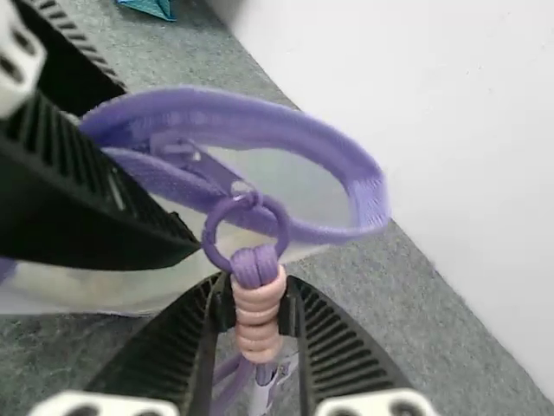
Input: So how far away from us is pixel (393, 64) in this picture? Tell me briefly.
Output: I'd say 455 millimeters.
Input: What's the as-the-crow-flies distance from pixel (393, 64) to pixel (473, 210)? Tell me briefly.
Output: They're about 192 millimeters apart.
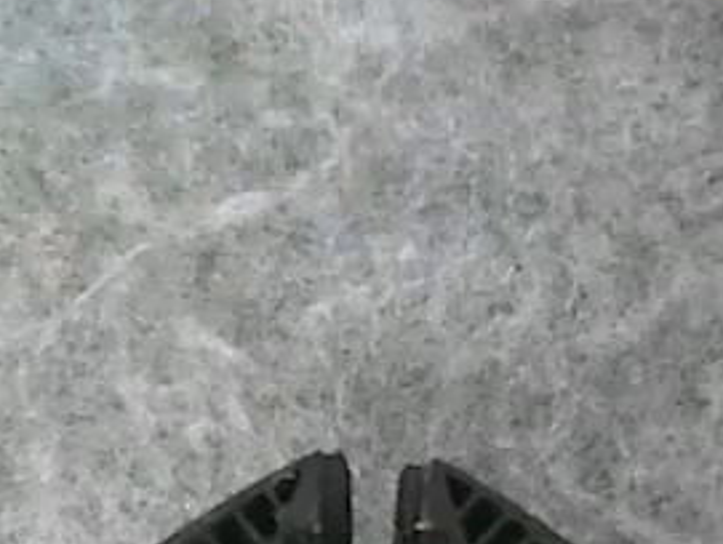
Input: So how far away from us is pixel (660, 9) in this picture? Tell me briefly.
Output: I'd say 141 millimeters.
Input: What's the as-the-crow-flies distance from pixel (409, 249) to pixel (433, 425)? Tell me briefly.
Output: They're about 20 millimeters apart.
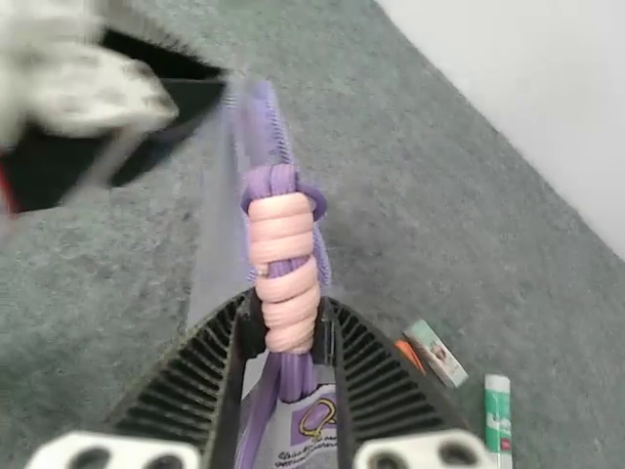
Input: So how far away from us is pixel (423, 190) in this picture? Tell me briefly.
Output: I'd say 443 millimeters.
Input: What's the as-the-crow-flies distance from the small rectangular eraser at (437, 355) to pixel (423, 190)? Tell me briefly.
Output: They're about 162 millimeters apart.
